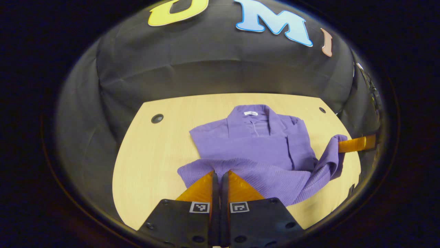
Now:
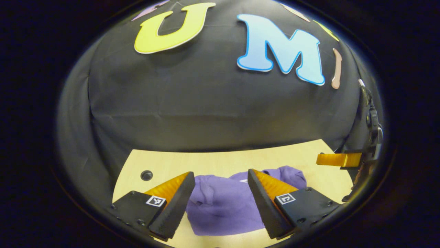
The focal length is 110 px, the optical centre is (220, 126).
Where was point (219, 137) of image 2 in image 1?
[225, 82]
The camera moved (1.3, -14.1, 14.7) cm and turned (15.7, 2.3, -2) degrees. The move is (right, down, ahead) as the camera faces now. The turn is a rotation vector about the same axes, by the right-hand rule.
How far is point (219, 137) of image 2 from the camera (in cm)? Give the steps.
In image 1: (225, 82)
Lens distortion: too large to triangulate
Depth by eye: about 39.5 cm
